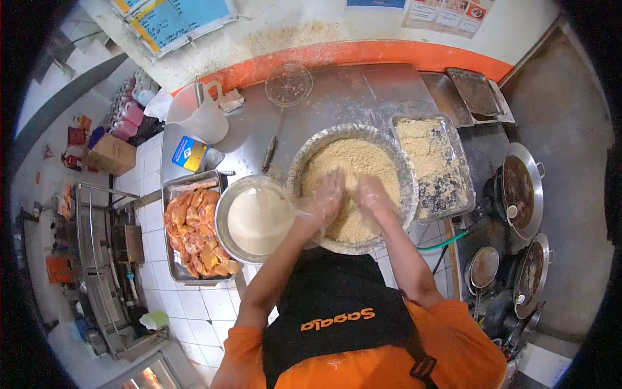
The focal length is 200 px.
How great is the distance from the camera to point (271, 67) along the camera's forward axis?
622mm

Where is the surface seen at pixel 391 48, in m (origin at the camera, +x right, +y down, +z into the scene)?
(0.309, -0.598, 0.610)

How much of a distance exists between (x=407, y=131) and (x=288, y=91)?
0.453 metres

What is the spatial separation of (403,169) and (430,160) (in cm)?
18.3

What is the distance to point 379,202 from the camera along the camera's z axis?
426 mm

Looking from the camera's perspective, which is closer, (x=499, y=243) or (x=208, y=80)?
(x=208, y=80)

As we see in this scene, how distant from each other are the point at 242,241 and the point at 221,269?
12.0cm

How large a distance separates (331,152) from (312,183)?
0.109 metres

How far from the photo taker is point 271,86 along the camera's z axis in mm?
651

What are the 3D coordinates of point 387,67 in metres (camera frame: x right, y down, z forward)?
(0.313, -0.554, 0.694)

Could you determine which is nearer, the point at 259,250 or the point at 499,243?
the point at 259,250

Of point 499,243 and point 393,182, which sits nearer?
point 393,182

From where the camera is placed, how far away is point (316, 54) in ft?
1.992

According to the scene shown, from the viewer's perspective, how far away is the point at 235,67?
0.562m

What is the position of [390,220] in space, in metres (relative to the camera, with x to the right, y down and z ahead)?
(0.157, 0.054, 0.398)

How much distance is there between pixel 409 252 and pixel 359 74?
68.8 cm

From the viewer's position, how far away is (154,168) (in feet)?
5.274

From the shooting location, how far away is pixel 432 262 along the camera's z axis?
1.273m

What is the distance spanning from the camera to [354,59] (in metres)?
0.663

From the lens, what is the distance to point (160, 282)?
1383 millimetres

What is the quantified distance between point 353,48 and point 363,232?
668 millimetres
